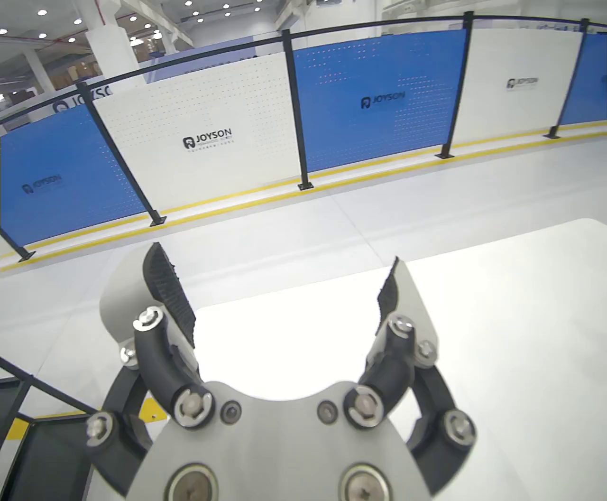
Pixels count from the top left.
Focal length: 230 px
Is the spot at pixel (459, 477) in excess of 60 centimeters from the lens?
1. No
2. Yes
1
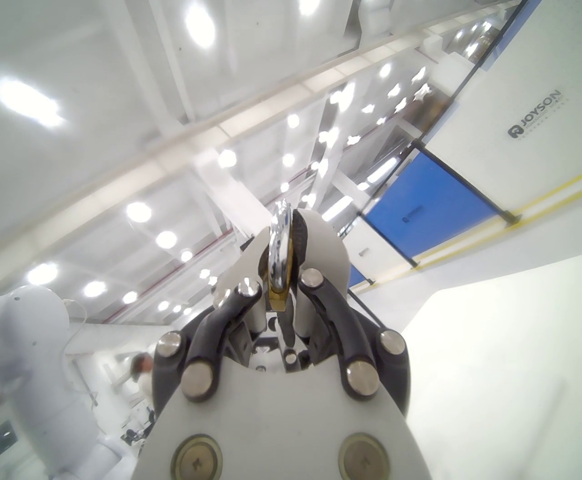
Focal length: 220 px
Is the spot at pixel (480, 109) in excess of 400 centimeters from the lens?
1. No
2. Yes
1
